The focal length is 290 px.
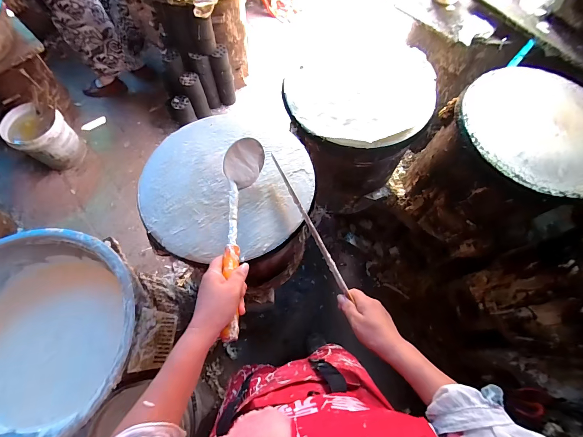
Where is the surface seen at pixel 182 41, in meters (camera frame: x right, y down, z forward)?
(-0.567, -0.918, 1.493)

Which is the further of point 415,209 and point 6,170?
point 6,170

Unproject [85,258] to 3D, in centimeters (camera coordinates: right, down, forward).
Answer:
(-57.1, 11.0, 79.6)

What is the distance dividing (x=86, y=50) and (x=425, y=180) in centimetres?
187.8

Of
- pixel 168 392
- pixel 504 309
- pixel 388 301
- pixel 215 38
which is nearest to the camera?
pixel 168 392

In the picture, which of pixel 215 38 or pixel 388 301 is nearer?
pixel 388 301

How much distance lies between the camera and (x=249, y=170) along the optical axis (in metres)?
0.580

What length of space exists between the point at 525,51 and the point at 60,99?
230.4cm

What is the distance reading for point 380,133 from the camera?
65.0cm

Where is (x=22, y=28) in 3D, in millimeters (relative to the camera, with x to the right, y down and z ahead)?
(-1302, -920, 1390)

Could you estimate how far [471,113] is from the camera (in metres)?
0.689

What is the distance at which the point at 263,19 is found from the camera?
2284 millimetres

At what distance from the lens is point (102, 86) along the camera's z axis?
182.4 centimetres

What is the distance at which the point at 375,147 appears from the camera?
669mm

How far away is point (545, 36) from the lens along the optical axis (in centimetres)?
82.8

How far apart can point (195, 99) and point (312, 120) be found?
1.191 metres

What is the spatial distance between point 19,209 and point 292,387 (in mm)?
1847

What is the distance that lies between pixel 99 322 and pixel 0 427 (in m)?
0.275

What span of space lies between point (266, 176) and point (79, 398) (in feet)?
2.366

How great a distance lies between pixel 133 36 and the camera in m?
1.709

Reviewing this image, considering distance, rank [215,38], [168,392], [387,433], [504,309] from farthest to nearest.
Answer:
1. [215,38]
2. [504,309]
3. [168,392]
4. [387,433]

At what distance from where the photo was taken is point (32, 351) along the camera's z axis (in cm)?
72.1

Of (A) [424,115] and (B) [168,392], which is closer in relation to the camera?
(B) [168,392]
